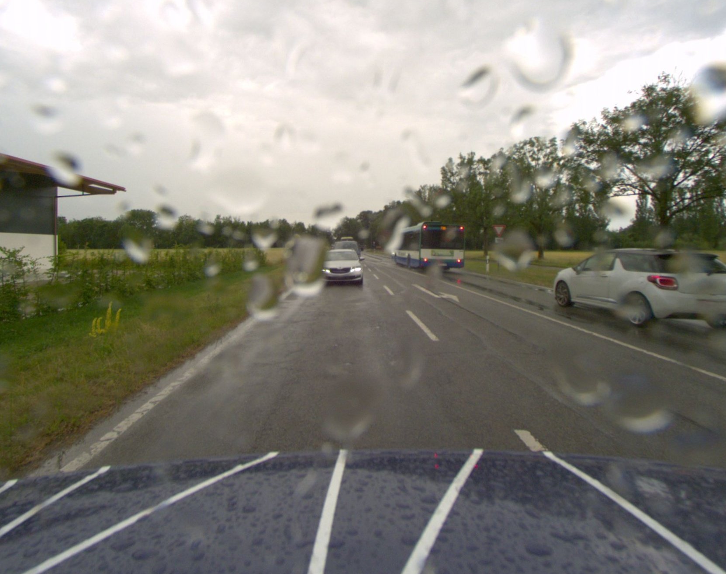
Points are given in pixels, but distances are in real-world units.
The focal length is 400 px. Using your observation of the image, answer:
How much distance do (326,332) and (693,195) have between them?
24668 millimetres

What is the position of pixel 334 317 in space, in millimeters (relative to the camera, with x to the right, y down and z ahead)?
(-682, 691, 9347)

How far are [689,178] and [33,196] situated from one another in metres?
43.6

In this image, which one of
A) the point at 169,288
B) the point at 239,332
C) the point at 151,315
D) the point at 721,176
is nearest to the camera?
the point at 239,332

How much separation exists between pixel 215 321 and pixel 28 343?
3.84 metres

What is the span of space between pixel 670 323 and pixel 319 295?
9.34 m

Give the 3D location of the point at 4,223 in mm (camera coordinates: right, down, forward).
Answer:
(-25181, -4463, 26395)

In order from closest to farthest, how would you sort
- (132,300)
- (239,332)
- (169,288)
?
(239,332), (132,300), (169,288)

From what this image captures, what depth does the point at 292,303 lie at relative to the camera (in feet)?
38.0

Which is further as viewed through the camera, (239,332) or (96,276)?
(96,276)

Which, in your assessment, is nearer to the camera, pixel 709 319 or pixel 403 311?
pixel 709 319

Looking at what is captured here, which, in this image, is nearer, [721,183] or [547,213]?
[721,183]

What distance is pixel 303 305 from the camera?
11224 millimetres

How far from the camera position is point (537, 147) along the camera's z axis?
117 ft

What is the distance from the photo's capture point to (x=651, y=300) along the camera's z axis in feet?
23.4

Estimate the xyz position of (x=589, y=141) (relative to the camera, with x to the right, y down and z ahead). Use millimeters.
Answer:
(12412, -8031, 21833)

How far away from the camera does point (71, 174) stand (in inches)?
1016

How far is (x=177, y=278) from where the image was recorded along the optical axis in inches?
699

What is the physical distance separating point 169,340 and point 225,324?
142cm

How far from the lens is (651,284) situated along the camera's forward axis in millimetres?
7151

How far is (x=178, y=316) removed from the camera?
10.3 m

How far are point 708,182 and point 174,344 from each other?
25.3 m

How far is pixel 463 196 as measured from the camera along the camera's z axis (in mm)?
47572
